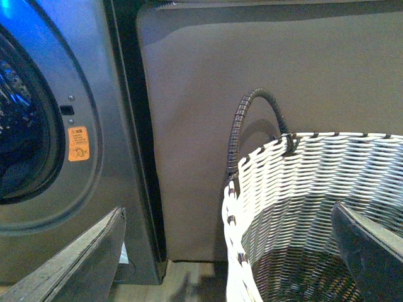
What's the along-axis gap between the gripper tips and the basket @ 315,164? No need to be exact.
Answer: Around 25 cm forward.
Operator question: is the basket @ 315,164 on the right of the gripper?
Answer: yes
